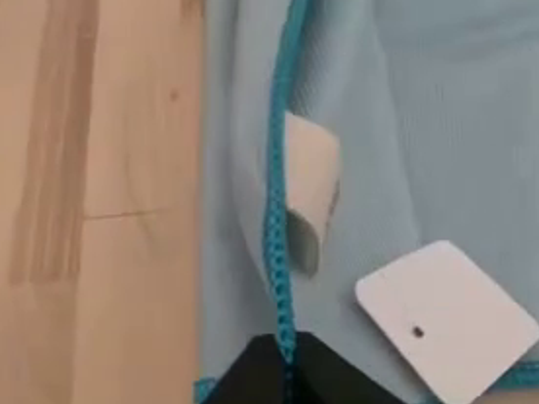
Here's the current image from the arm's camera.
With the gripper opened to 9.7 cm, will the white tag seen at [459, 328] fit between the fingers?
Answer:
Yes.
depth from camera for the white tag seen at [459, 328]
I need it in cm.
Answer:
That's 17 cm.
